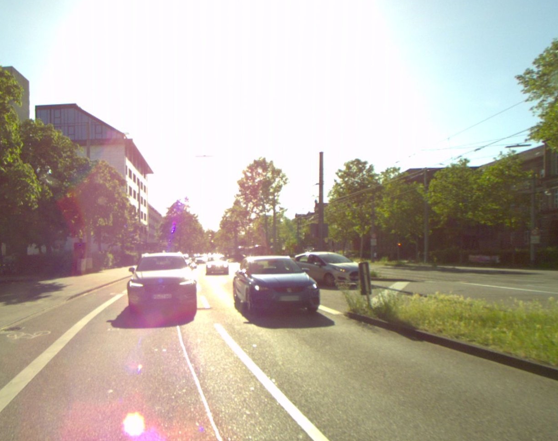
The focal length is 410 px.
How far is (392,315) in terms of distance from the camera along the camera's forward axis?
9025mm

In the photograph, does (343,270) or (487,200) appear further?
(487,200)

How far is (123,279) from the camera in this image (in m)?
25.2

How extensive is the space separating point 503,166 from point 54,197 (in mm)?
38666

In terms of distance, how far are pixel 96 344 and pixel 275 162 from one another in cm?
4020

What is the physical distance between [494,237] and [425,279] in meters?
71.8

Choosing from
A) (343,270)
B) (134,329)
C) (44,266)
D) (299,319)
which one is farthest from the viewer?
(44,266)

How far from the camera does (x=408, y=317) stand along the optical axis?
8.78 metres

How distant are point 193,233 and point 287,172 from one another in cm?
2858

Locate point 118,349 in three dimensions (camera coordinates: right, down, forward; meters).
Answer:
(-2.92, 2.32, 6.90)

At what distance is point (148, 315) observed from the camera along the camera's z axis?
1097 centimetres

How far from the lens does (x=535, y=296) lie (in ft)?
46.8

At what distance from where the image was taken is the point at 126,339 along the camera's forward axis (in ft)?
25.5

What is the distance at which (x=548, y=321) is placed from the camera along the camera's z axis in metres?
8.55

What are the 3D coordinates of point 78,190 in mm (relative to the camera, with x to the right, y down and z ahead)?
(-13447, -2167, 25506)

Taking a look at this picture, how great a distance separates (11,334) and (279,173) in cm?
3987

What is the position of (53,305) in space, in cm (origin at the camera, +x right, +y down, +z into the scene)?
(-768, 285, 1246)

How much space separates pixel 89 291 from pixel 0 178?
20.2 ft

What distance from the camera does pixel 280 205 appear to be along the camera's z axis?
46.2 meters

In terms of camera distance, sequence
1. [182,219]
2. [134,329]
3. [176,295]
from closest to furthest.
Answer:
1. [134,329]
2. [176,295]
3. [182,219]

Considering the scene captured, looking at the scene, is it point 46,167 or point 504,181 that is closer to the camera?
point 46,167

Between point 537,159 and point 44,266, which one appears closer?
point 44,266

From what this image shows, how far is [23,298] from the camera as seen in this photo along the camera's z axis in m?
13.5
